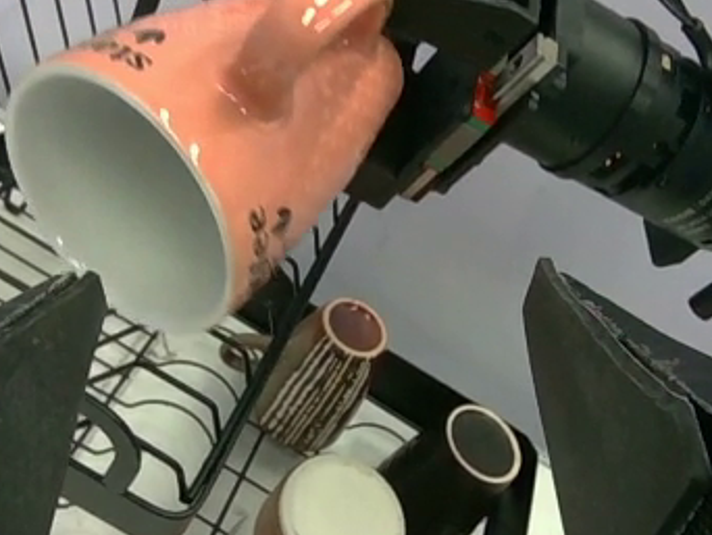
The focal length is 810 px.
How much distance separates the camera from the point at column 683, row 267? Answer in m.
Roughly 0.553 m.
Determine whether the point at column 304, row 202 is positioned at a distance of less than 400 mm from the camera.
Yes.
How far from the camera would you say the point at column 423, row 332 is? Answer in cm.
Roughly 66.0 cm.
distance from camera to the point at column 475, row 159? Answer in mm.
Roughly 247 mm.
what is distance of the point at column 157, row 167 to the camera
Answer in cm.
Roughly 17.9 cm.
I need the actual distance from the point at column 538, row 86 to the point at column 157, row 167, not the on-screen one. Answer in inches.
Roughly 4.2 in.
